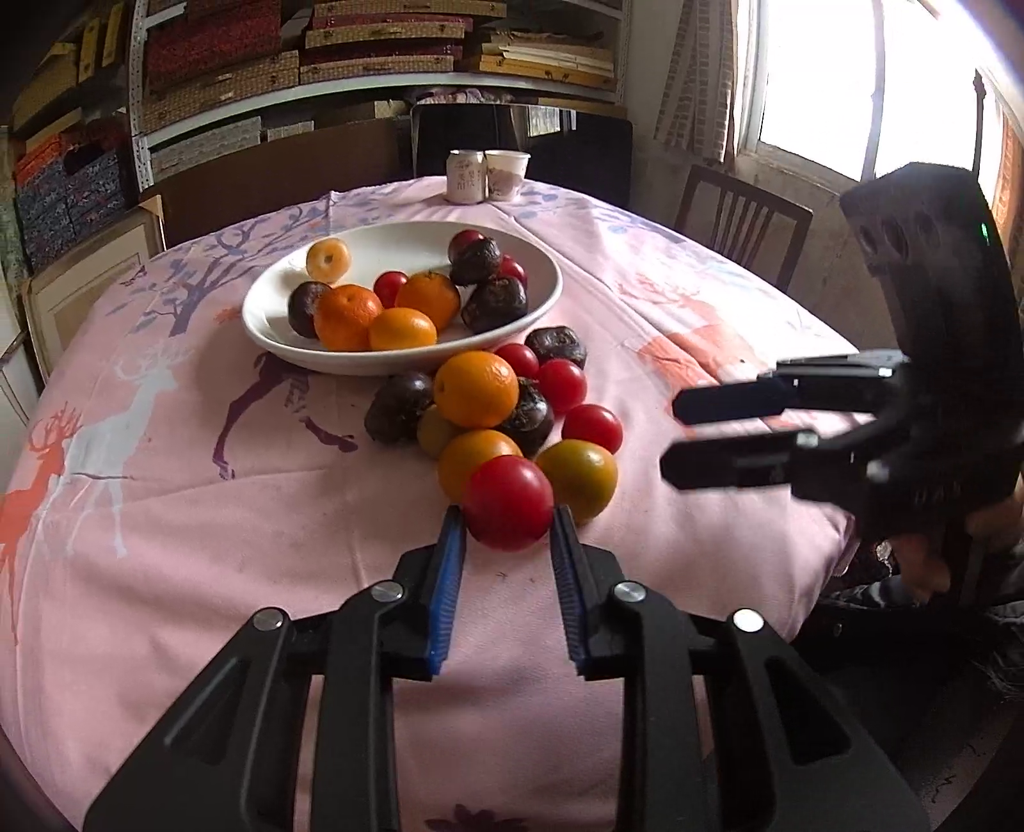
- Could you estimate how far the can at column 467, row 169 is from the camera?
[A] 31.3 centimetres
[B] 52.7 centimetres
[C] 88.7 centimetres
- B
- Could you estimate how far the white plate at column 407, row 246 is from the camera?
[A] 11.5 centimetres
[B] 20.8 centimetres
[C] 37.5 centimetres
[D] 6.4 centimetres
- C
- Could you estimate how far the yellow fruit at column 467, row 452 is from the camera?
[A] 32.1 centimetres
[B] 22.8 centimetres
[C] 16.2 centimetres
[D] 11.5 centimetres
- C
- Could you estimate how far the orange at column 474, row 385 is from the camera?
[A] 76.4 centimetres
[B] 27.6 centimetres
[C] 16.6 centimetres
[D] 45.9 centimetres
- C
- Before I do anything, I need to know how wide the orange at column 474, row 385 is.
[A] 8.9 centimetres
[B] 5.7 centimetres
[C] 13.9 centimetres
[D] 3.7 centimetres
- D
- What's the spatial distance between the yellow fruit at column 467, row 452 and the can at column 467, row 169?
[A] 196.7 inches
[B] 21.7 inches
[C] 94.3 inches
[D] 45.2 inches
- B
